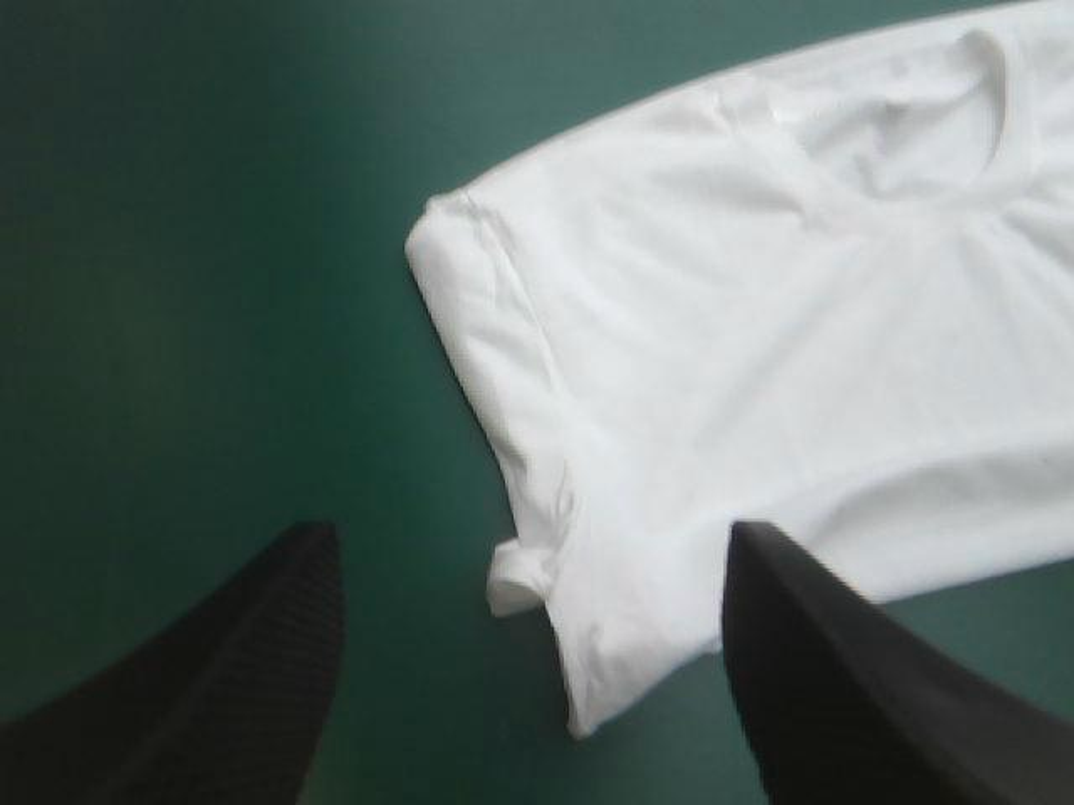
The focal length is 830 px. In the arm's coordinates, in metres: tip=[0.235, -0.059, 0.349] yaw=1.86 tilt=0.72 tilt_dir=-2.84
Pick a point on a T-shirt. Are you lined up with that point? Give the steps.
T-shirt: at (755, 336)
Where the gripper would land if lowered vertically: (546, 642)
Gap right in the picture ≈ 0.110 m
Gap up in the picture ≈ 0.143 m
Picture right, in the arm's axes = (cos(yaw), sin(yaw)) = (cos(1.86), sin(1.86)) = (-0.285, 0.958)
Picture up, in the arm's axes = (-sin(yaw), cos(yaw)) = (-0.958, -0.285)
Move = gap right * picture right + gap up * picture up = 0.110 * (-0.285, 0.958) + 0.143 * (-0.958, -0.285) = (-0.168, 0.065) m
Goal = tip + move = (0.235, -0.059) + (-0.168, 0.065) = (0.067, 0.006) m
Length of the move = sqrt((-0.168)^2 + 0.065^2) = 0.180 m
Lined up (within 0.02 m)? 0.180 >= 0.02, so no
